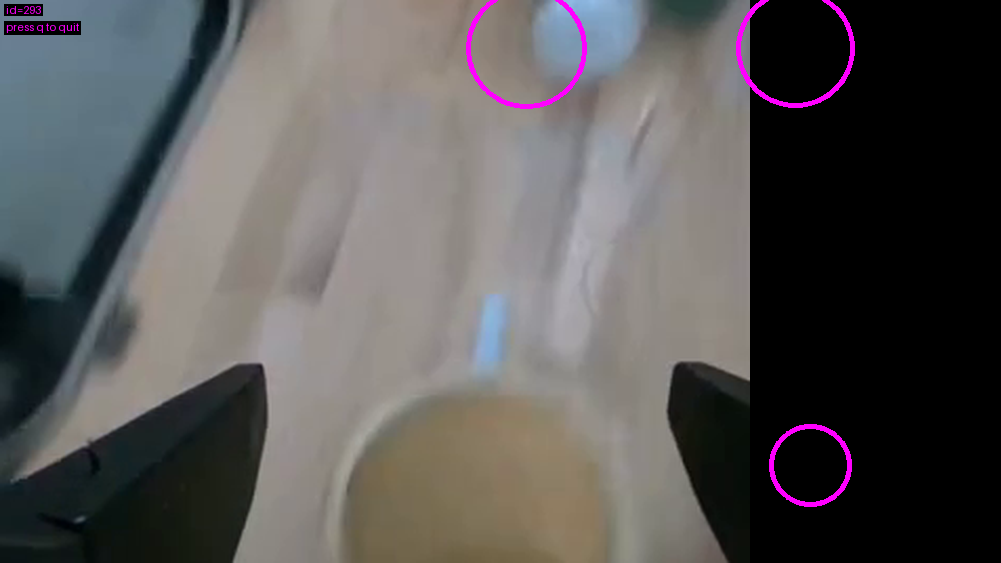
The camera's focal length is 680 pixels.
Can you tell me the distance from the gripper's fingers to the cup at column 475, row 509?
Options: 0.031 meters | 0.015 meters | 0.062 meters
0.031 meters

